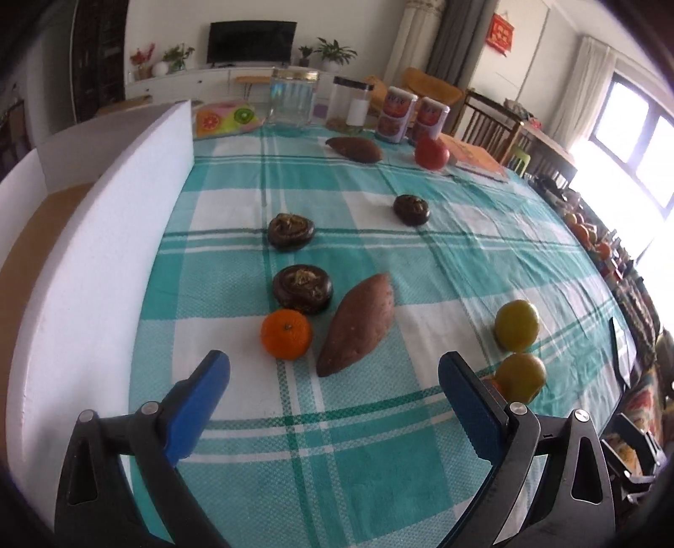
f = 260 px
Q: If this image were a map with north pointing down, which of the tomato at [431, 154] or the bright orange at [286, 334] would lie further north?
a: the bright orange
b: the tomato
A: a
Q: Counting the bright orange at [286, 334] and the tomato at [431, 154], how many lie further left in the image than the tomato at [431, 154]: one or none?
a: none
b: one
A: b
Q: Which side of the tomato at [431, 154] would I tap, right or left as seen in the image, to move it farther from the bright orange at [286, 334]?
a: right
b: left
A: b
Q: In standard image coordinates, where y grows downward, which of the tomato at [431, 154] or the sweet potato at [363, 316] has the smaller y value?
a: the tomato
b: the sweet potato
A: a
